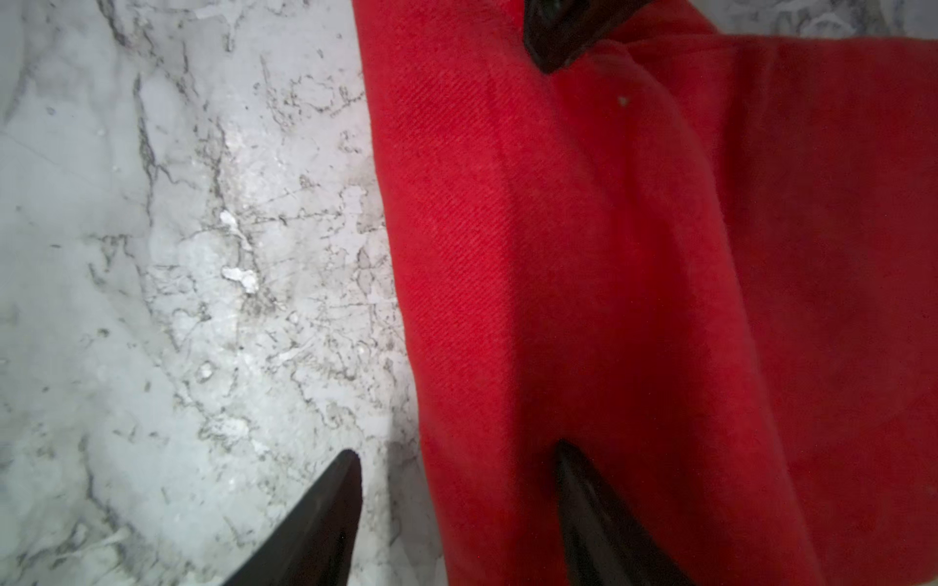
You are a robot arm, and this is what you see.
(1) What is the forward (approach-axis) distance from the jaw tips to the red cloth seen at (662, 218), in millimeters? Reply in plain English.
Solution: Looking down the gripper's axis, the fingertips are behind the red cloth seen at (662, 218) by 32 millimeters.
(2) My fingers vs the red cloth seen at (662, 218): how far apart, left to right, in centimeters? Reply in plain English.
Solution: The side offset from the fingertips to the red cloth seen at (662, 218) works out to 5.9 centimeters right.
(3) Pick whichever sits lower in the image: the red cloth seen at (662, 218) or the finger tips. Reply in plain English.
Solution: In the image, the finger tips appear lower than the red cloth seen at (662, 218).
